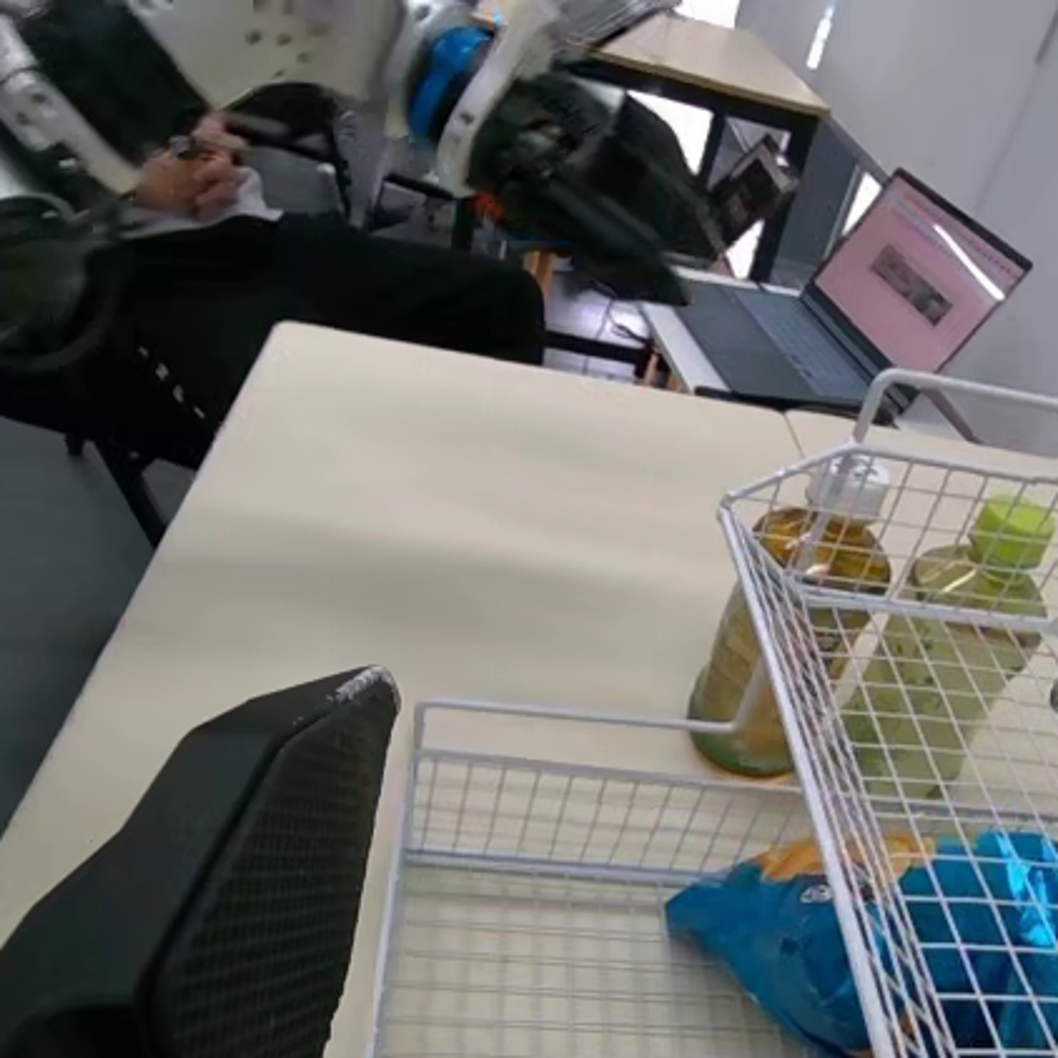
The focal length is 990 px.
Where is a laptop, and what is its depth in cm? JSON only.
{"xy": [913, 282], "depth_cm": 117.1}
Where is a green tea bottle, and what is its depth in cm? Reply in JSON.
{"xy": [808, 537], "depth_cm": 29.4}
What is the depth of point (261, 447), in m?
0.560
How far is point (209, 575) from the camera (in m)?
0.464
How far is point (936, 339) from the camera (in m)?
1.120
